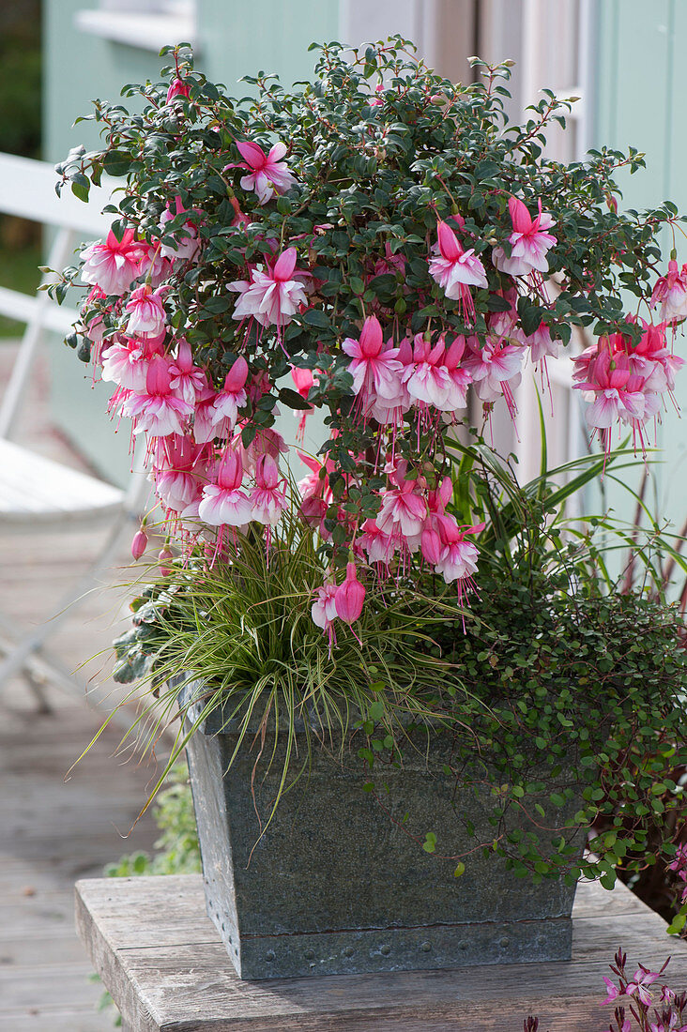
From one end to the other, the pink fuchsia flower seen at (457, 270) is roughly eight centimetres.
